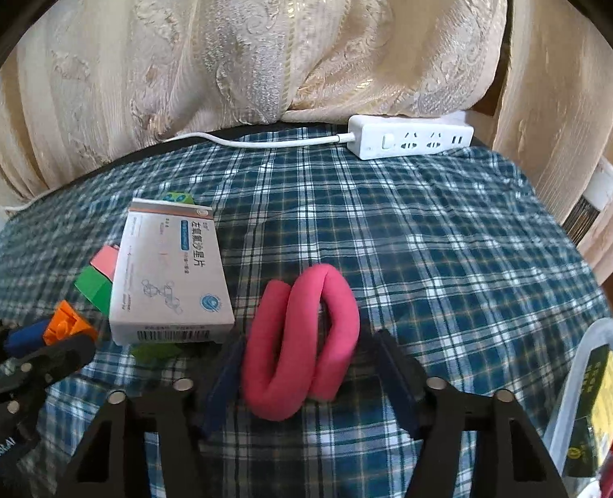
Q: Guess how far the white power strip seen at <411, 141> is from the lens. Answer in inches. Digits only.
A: 9.9
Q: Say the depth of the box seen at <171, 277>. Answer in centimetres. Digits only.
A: 11.4
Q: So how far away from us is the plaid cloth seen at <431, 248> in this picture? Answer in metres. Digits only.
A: 0.162
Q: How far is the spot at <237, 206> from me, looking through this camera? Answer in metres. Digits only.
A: 0.203
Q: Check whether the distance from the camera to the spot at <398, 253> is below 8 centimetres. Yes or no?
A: No
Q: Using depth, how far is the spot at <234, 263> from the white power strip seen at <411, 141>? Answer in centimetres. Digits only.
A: 23.4
